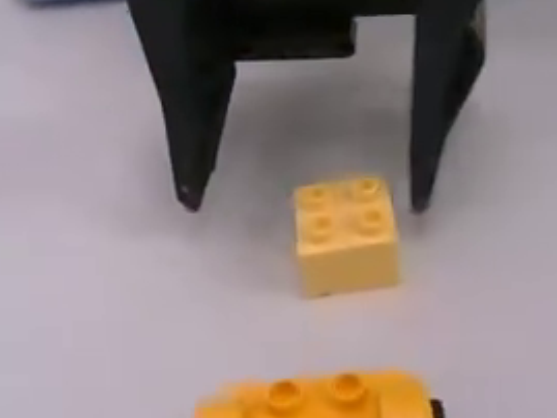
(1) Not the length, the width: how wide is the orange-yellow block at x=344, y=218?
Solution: About 32 millimeters.
